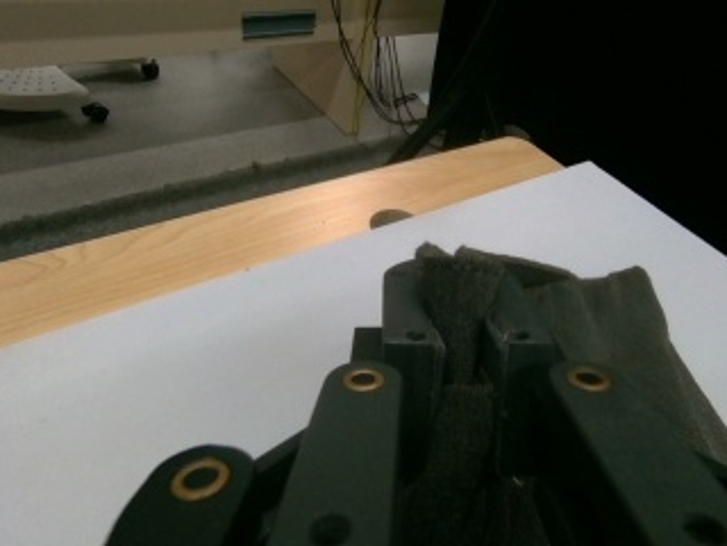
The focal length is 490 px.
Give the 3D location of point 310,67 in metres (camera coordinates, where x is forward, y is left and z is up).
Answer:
(1.773, 0.187, 0.735)

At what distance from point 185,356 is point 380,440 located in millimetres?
265

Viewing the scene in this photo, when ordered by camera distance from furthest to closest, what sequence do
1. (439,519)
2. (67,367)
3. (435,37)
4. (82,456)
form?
(435,37) → (67,367) → (82,456) → (439,519)

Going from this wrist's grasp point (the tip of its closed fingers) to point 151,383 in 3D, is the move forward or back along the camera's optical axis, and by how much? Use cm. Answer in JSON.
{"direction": "forward", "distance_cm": 17.3}

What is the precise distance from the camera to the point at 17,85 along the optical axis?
1455 millimetres

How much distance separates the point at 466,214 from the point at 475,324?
35.5 cm

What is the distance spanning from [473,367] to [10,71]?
1841 mm

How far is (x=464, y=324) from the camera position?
93 mm

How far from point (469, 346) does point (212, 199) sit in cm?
137.0

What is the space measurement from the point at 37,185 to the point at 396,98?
3.769ft

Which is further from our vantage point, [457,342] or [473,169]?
[473,169]

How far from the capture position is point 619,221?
456 mm

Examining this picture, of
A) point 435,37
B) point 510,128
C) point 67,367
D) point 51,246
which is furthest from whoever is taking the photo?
point 435,37

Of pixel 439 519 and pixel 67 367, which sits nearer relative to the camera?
pixel 439 519

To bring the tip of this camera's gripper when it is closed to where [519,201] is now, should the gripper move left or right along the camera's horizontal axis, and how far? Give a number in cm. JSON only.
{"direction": "right", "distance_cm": 13.2}

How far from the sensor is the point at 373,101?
169.6 cm

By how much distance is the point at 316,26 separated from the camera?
1.40 meters

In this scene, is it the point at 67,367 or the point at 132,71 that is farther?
the point at 132,71

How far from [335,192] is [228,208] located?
9.9 cm

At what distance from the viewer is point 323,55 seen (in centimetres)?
166.3

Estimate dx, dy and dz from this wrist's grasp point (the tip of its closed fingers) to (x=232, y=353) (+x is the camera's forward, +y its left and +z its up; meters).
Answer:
(0.193, 0.095, -0.042)

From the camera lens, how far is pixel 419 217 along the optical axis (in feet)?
1.39

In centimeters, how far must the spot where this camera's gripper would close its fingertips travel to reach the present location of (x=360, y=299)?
23.7

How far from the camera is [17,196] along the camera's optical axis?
1.28m

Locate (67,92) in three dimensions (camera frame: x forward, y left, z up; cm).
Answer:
(147.2, 85.4, 52.3)

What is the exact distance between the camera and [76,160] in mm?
1417

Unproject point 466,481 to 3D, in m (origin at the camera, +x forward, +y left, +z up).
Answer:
(0.082, -0.018, -0.035)
